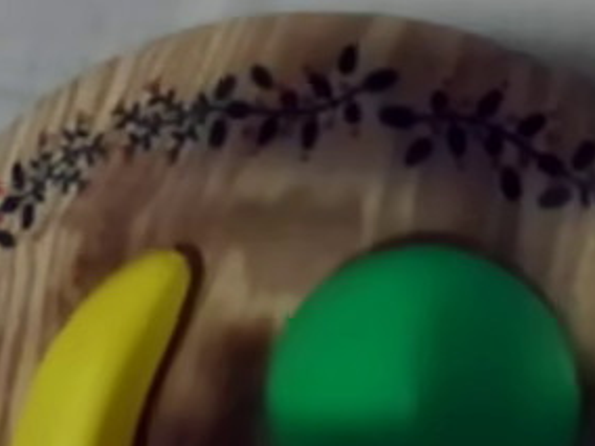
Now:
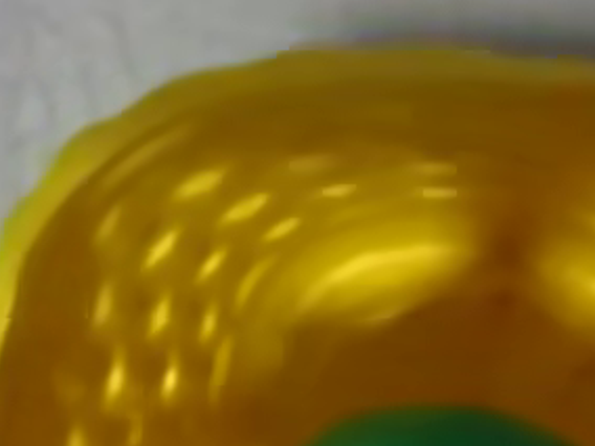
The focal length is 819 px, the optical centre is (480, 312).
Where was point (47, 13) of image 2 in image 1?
out of view
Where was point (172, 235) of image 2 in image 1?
out of view
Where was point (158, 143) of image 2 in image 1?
out of view
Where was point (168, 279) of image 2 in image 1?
out of view
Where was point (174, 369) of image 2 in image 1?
out of view
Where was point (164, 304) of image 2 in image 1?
out of view
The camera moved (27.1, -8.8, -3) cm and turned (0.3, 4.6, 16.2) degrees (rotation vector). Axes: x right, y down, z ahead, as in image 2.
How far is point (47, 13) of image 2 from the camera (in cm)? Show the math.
Same point in image 1: out of view, so can't triangulate
Estimated depth ≈ 22.3 cm
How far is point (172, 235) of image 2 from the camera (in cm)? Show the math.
Same point in image 1: out of view, so can't triangulate
Estimated depth ≈ 15.7 cm
